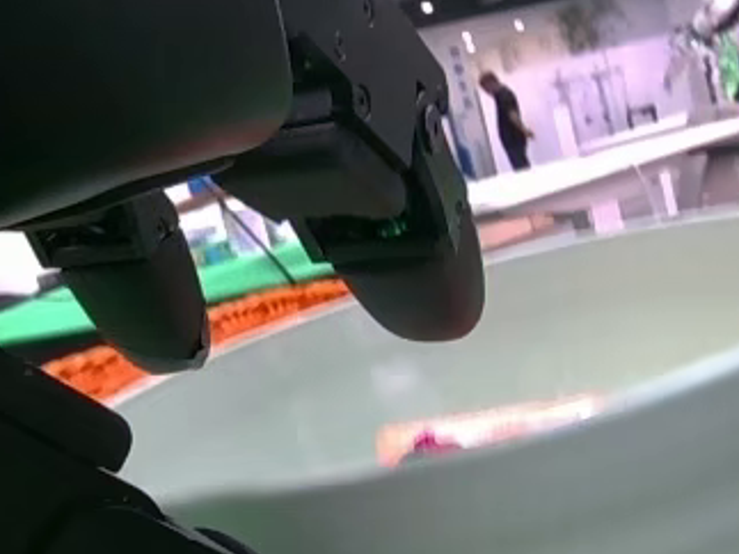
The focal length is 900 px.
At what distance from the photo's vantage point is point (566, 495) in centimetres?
12.5

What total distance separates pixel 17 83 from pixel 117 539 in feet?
0.18

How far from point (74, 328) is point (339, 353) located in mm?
695

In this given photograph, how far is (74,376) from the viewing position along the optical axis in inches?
17.18

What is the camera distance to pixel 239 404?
290mm

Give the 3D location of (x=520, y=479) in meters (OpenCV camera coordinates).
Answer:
(0.021, 0.028, 0.124)

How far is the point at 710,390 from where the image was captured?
0.13 meters

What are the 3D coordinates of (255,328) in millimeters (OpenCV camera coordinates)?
(-62, 28, 479)

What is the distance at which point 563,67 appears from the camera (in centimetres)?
597.5

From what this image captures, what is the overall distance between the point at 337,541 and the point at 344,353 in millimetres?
186

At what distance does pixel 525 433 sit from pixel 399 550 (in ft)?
0.08

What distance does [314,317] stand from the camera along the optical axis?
31.4cm

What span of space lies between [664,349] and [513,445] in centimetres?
18.1

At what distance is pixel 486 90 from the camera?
19.756ft

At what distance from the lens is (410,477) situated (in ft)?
0.41

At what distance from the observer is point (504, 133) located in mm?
6029

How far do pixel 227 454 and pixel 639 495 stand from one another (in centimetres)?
17.4

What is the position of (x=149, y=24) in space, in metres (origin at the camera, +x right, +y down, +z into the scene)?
(-0.021, -0.024, 0.086)
